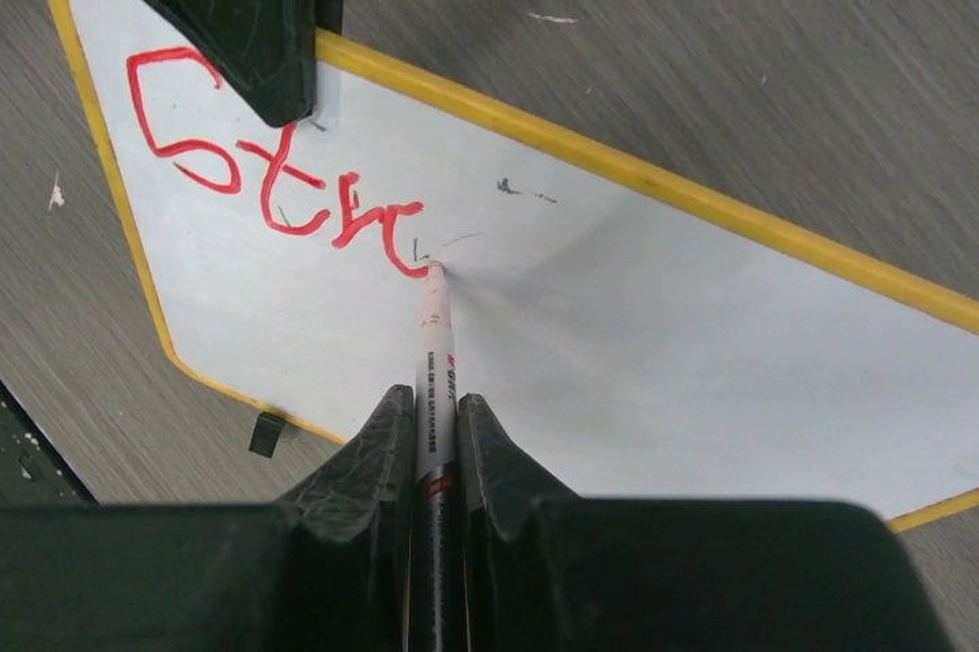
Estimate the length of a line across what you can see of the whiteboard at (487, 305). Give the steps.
True size ≈ 29.2 cm
Opposite edges: (108, 138), (933, 503)
Size in pixels = √((933 − 108)² + (503 − 138)²) = 902 px
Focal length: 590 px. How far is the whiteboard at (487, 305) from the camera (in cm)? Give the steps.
Depth = focal length × true size / size in pixels = 590 × 29.2 / 902 = 19.1 cm
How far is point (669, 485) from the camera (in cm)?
23.3
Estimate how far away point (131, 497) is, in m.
0.345
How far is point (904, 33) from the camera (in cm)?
29.3
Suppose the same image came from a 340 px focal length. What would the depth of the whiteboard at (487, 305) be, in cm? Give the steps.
Depth = focal length × true size / size in pixels = 340 × 29.2 / 902 = 11.0 cm
